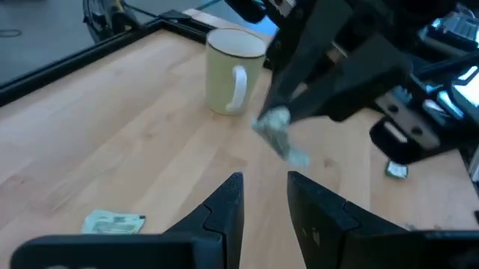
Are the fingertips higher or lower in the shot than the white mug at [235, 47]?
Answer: lower
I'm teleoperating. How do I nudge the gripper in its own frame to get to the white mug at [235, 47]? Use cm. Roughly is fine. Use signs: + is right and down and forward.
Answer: (-2, -6, 28)
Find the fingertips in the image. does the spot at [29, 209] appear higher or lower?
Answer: lower
